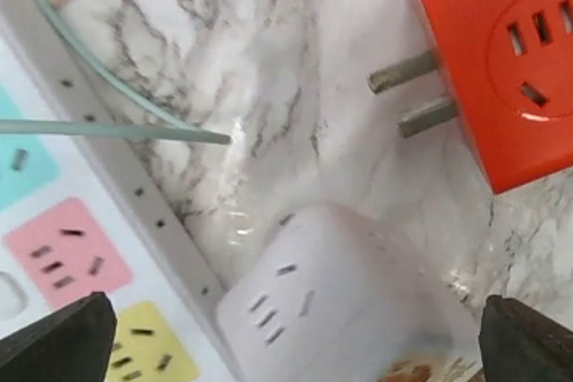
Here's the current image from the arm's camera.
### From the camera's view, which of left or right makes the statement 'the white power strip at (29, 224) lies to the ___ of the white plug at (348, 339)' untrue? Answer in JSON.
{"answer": "right"}

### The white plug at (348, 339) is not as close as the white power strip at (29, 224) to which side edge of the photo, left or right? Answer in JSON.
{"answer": "left"}

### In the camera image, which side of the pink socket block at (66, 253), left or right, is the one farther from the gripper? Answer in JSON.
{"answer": "left"}

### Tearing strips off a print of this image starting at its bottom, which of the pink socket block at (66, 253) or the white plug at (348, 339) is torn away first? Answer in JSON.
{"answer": "the white plug"}

